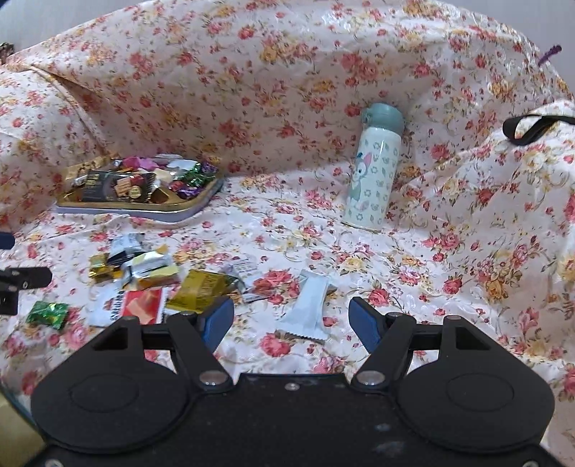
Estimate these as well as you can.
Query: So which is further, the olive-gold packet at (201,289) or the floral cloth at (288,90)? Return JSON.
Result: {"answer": "floral cloth"}
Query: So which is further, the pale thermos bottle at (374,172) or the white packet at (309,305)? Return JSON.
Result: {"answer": "pale thermos bottle"}
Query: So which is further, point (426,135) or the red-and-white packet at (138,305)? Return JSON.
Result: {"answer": "point (426,135)"}
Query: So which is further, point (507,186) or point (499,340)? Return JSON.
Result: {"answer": "point (507,186)"}
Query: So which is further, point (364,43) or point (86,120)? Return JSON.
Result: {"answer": "point (86,120)"}
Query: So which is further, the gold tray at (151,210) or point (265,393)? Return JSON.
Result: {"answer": "gold tray at (151,210)"}
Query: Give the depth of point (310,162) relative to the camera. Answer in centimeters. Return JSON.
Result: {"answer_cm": 47.8}
